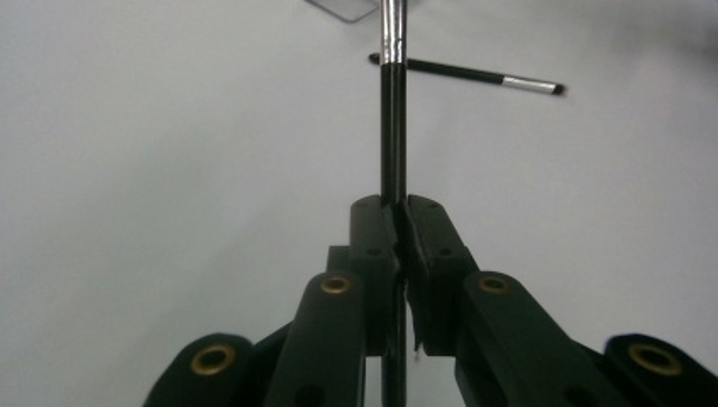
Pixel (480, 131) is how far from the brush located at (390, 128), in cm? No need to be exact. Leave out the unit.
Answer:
17
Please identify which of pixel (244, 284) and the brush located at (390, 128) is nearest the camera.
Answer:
brush located at (390, 128)
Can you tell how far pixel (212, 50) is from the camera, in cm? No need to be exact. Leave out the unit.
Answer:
25
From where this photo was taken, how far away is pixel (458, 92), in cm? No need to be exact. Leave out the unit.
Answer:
26
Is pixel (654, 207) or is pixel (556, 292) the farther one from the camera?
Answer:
pixel (654, 207)
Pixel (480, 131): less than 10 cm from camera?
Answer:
No
